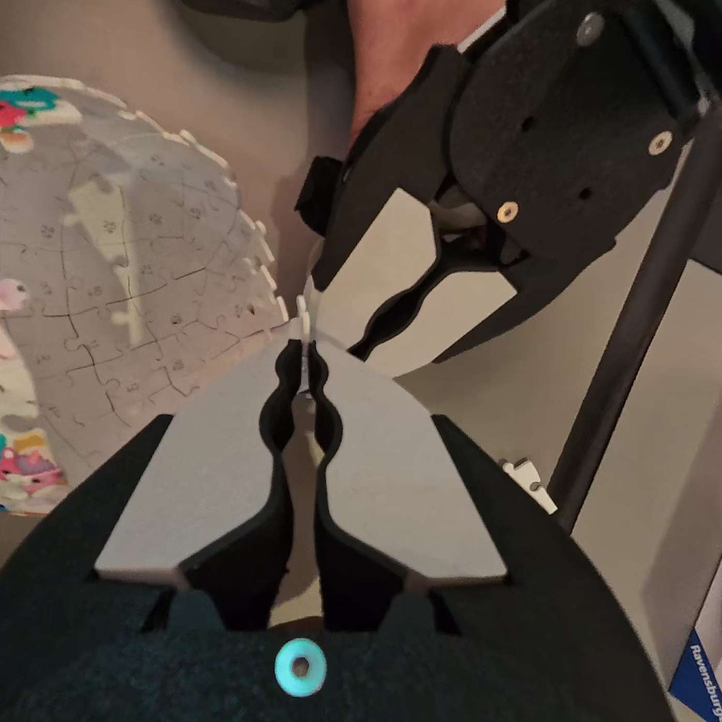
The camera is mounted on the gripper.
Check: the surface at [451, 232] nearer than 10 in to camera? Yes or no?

yes

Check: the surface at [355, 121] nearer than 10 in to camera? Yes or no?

yes

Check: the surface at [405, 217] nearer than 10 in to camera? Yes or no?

yes

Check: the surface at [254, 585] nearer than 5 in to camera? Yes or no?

yes

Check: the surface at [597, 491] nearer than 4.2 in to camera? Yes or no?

no

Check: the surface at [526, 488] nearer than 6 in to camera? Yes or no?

no

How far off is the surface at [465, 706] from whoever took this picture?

The depth is 1.8 in.

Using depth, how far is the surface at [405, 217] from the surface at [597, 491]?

Close to 7.8 in.

